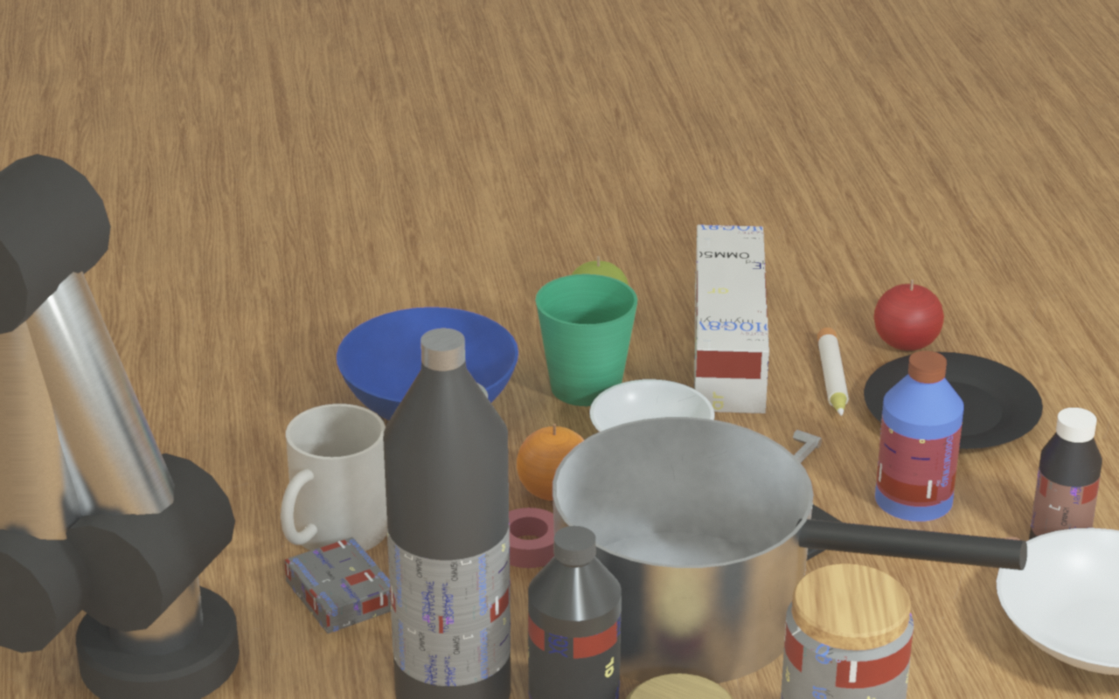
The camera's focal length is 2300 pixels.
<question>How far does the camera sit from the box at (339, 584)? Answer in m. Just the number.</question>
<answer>1.81</answer>
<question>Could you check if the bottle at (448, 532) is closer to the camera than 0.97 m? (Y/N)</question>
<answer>N.</answer>
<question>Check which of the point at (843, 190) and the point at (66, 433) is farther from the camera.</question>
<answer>point at (843, 190)</answer>
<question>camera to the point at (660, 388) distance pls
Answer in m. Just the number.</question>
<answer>2.05</answer>
